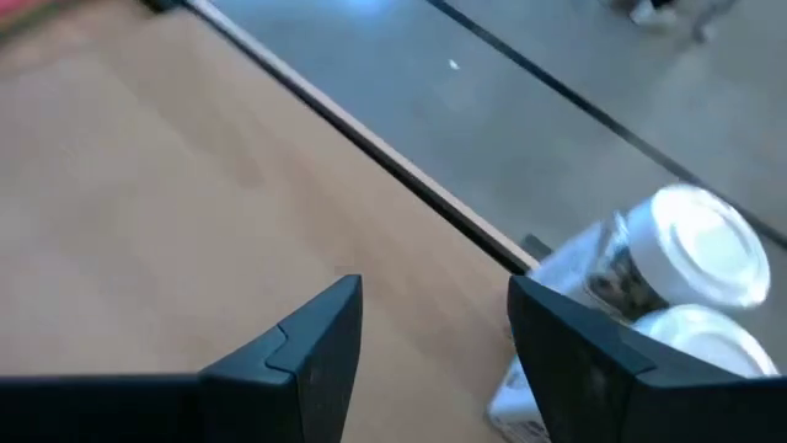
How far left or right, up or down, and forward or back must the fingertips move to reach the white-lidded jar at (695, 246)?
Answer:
Travel 8.7 cm right, 0.3 cm up and 2.4 cm forward.
